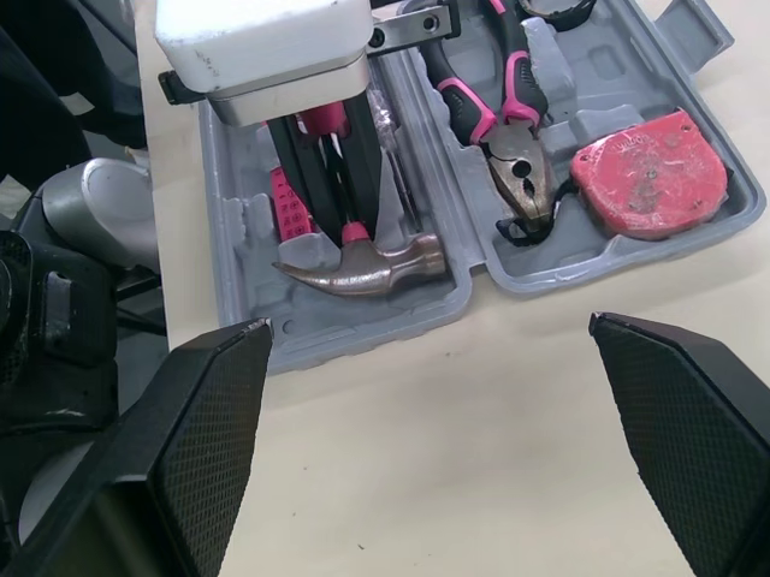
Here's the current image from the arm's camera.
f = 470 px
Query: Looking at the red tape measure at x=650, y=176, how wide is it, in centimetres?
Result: Approx. 6 centimetres
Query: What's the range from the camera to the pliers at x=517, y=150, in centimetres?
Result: Approx. 23 centimetres
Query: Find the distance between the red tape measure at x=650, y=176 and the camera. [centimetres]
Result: Approx. 21 centimetres
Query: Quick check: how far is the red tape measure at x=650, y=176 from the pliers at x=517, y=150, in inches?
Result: Approx. 2 inches
